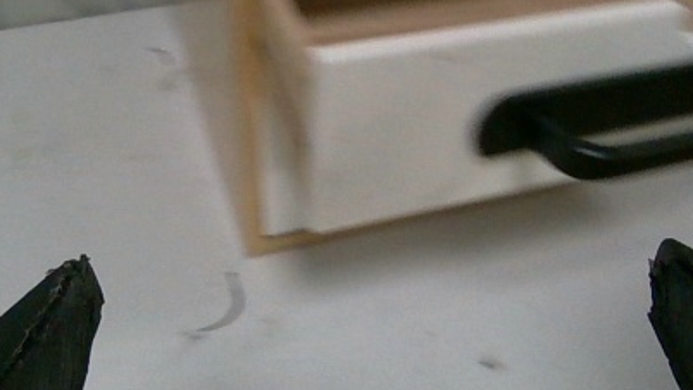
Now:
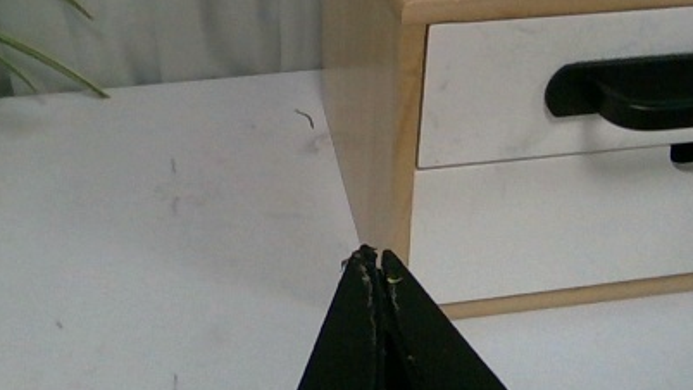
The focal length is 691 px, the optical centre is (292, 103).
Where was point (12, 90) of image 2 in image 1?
out of view
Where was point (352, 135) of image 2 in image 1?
[203, 68]
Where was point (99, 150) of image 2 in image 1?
out of view
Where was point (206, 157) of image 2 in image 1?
[54, 105]
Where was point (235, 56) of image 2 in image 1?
out of view
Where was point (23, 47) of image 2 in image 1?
out of view
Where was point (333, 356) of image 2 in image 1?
on the gripper
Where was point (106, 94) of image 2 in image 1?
out of view
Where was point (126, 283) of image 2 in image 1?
out of view
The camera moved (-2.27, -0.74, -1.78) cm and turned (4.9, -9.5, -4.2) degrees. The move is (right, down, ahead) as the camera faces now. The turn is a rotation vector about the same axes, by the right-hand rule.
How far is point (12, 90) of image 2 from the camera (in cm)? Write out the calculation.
In image 1: out of view, so can't triangulate
Depth by eye ≈ 63.8 cm
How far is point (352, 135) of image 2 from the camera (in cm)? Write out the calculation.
In image 1: (203, 68)
Lens distortion: small
Without the rotation = (203, 68) rotated by (-4.9, 9.5, 4.2) degrees = (319, 125)
Shift in x = 319 - 352 = -33 px
Pixels from centre = 319 - 292 = 27 px
Depth = (focal length · move right - pixels from centre · move ahead) / shift = (691 · (-2.27) - 27 · (-1.78)) / (-33) = (-1568.57 - (-48.06)) / (-33) = -1520.51 / (-33) = 46.1 cm
